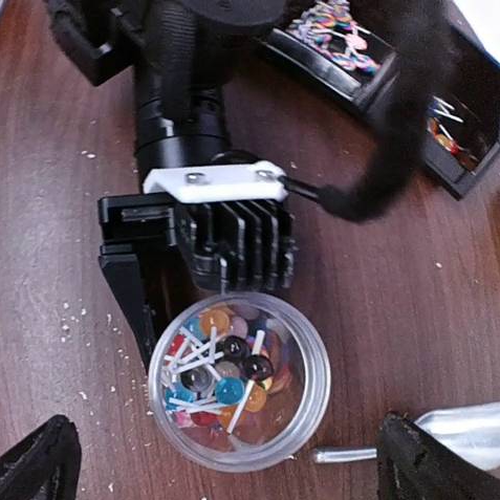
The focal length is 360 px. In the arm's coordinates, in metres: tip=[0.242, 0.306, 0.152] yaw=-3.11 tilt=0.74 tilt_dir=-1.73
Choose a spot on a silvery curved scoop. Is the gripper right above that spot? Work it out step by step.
Silvery curved scoop: at (484, 434)
Spot straight below the gripper: (202, 408)
Gap right in the picture ~ 0.215 m
Gap up in the picture ~ -0.055 m
Picture right, in the arm's axes = (cos(yaw), sin(yaw)) = (cos(-3.11), sin(-3.11)) = (-1.000, -0.032)
Picture up, in the arm's axes = (-sin(yaw), cos(yaw)) = (0.032, -1.000)
Move = gap right * picture right + gap up * picture up = 0.215 * (-1.000, -0.032) + (-0.055) * (0.032, -1.000) = (-0.217, 0.048) m
New position = tip + move = (0.242, 0.306) + (-0.217, 0.048) = (0.025, 0.354) m
Distance to move = sqrt((-0.217)**2 + 0.048**2) = 0.222 m
Lined up (within 0.02 m)? 0.222 >= 0.02, so no
